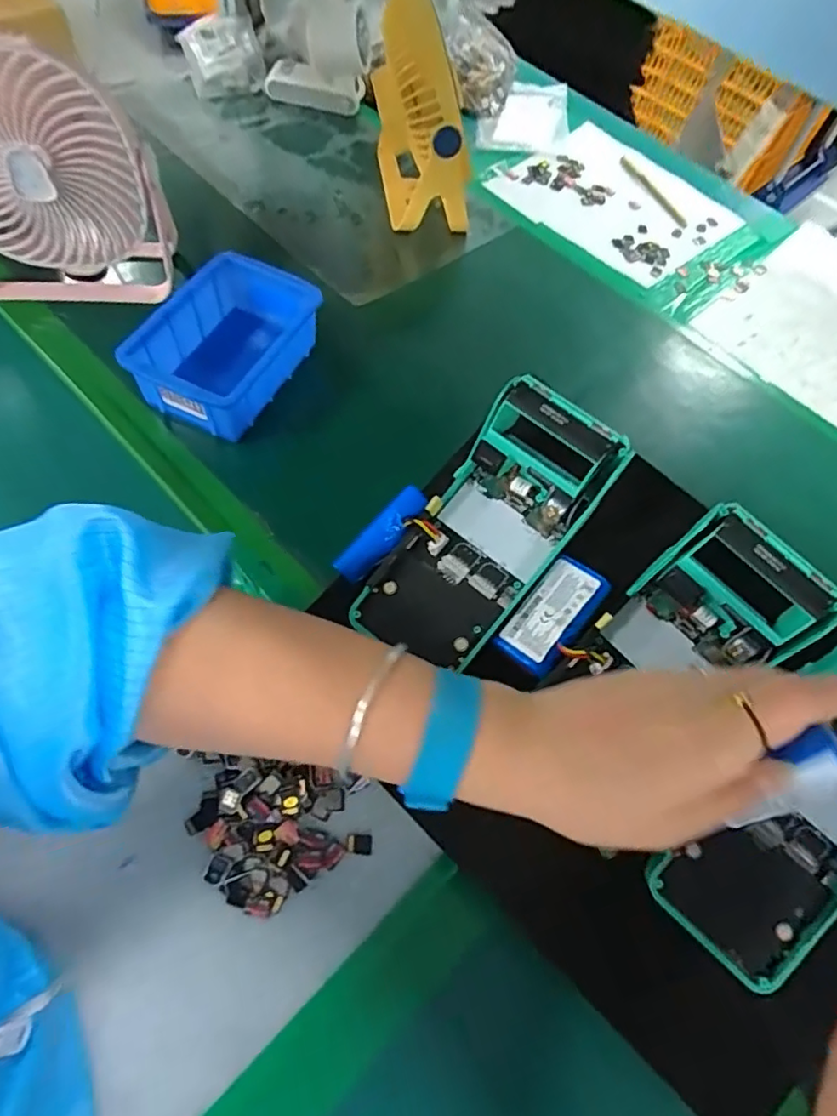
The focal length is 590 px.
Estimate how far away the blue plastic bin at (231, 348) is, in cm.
47.9
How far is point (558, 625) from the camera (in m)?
0.320
